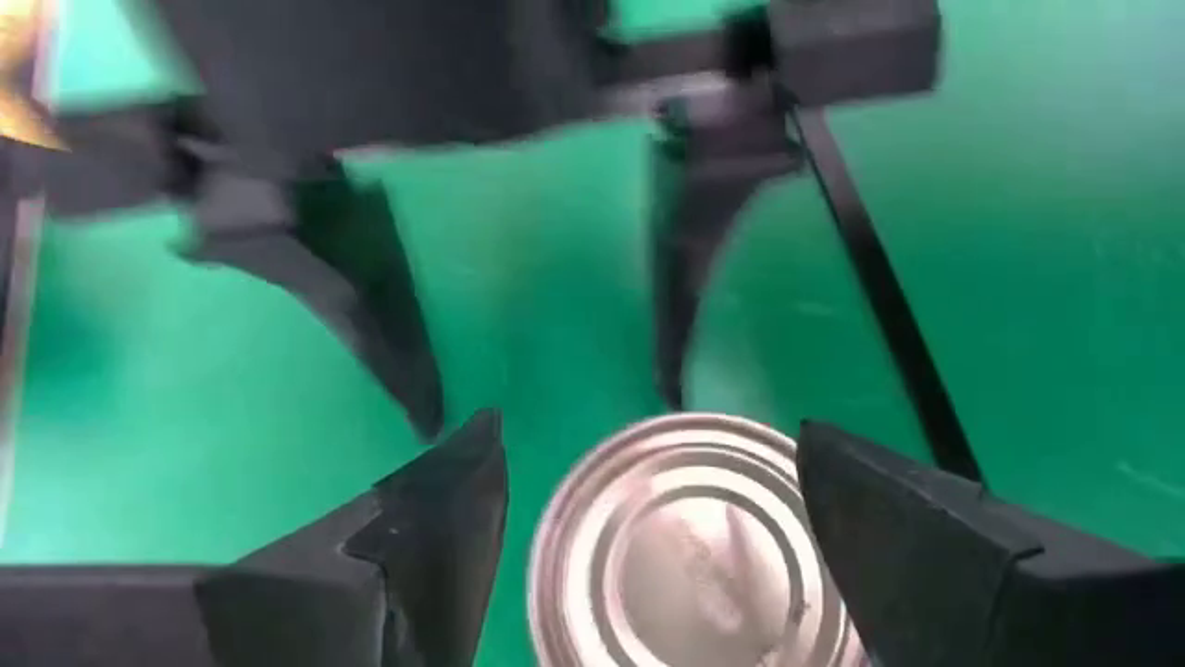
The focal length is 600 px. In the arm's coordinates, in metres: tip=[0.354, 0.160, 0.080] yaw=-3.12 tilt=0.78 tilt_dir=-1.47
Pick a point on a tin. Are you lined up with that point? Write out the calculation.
Tin: pixel (686, 554)
Where the gripper would land, going straight down: (657, 495)
Error right in the image: about 0.007 m
Error up in the image: about -0.016 m
Image right, in the arm's axes = (cos(yaw), sin(yaw)) = (cos(-3.12), sin(-3.12)) = (-1.000, -0.022)
Image up, in the arm's axes = (-sin(yaw), cos(yaw)) = (0.022, -1.000)
Move = error right * image right + error up * image up = 0.007 * (-1.000, -0.022) + (-0.016) * (0.022, -1.000) = (-0.007, 0.016) m
New position = tip + move = (0.354, 0.160) + (-0.007, 0.016) = (0.347, 0.176) m
Length of the move = sqrt((-0.007)^2 + 0.016^2) = 0.017 m
Lined up (within 0.02 m)? 0.017 < 0.02, so yes
